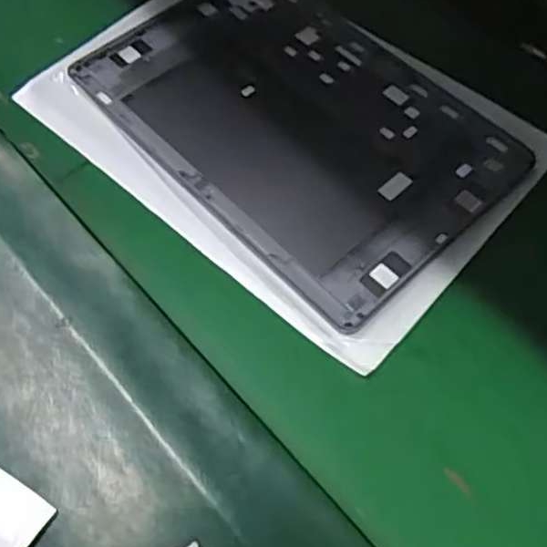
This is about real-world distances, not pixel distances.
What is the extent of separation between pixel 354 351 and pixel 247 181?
13.4cm

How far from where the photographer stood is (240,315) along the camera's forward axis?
1.158 feet

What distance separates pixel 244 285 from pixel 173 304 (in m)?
0.04

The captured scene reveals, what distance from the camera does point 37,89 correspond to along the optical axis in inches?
17.74

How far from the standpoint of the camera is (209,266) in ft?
1.23

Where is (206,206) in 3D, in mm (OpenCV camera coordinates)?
(-40, -40, 391)

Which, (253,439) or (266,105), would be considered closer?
(253,439)

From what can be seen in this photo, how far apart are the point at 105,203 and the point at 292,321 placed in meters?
0.14

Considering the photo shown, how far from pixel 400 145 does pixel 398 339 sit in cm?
14.1

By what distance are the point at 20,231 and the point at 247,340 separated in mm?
156

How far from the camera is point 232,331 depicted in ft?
1.14

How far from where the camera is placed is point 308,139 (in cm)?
42.7

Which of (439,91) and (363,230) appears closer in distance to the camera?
(363,230)

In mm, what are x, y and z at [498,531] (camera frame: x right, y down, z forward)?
(102, 117, 293)

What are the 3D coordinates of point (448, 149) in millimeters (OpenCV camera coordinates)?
(111, -78, 407)

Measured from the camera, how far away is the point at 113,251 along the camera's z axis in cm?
37.9

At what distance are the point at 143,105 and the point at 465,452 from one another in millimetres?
302

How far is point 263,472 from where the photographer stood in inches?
11.90

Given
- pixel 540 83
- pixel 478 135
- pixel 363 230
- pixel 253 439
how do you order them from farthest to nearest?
pixel 540 83, pixel 478 135, pixel 363 230, pixel 253 439

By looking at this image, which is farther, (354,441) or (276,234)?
(276,234)

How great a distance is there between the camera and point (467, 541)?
29.4 cm

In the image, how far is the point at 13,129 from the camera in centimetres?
43.7

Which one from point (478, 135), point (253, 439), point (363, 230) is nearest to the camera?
point (253, 439)
